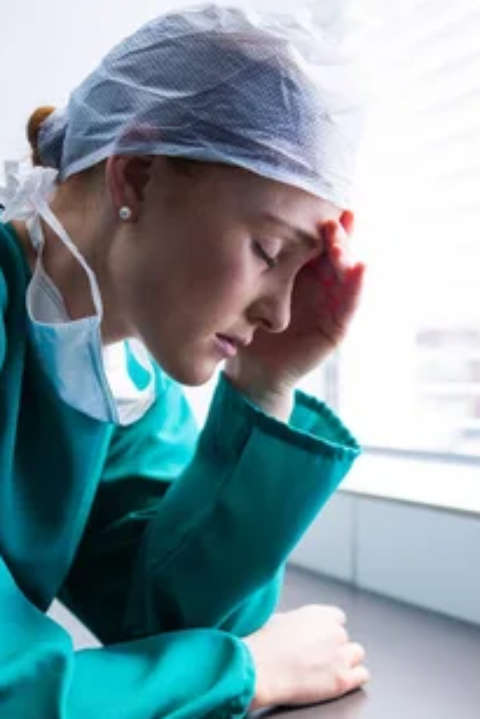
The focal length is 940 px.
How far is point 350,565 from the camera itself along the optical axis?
1.36 metres

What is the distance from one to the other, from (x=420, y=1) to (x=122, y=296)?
79 centimetres

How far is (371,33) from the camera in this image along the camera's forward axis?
60.8 inches

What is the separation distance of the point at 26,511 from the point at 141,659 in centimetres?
18

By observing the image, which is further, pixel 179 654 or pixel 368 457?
pixel 368 457

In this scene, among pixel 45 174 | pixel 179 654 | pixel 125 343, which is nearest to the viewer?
pixel 179 654

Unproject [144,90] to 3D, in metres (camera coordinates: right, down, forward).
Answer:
(-0.08, -0.22, 0.80)

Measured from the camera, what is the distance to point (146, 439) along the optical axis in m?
1.07

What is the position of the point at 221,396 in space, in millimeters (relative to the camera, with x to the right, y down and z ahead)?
(-19, 38, 938)

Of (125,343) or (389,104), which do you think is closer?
(125,343)

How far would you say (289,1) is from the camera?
1739 millimetres

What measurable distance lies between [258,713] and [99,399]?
31 centimetres

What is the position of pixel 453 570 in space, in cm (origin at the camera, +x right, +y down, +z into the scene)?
(26, 26, 114)

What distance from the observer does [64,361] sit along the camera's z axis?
0.81 metres

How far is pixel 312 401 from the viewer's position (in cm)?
97

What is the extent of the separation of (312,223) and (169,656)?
391 mm

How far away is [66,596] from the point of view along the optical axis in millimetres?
1032

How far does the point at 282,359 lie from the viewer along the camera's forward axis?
0.96m

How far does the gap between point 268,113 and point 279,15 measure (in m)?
0.10

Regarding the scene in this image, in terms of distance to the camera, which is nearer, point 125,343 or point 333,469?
point 333,469

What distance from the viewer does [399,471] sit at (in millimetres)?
1445

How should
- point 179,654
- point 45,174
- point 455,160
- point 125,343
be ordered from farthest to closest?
1. point 455,160
2. point 125,343
3. point 45,174
4. point 179,654

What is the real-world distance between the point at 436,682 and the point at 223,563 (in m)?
0.24
